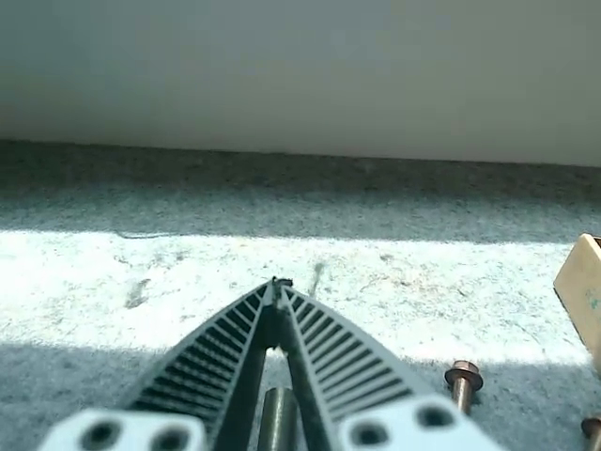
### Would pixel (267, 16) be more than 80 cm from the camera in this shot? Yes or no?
no

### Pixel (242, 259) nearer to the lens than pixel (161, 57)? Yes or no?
yes

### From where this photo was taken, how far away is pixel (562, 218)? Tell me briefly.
Close to 41.2 cm.

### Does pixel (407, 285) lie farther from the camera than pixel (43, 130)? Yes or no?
no

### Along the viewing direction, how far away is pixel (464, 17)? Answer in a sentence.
Pixel (464, 17) sits about 40.2 cm away.

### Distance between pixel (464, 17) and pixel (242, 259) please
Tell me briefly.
Somewhere around 30.9 cm.

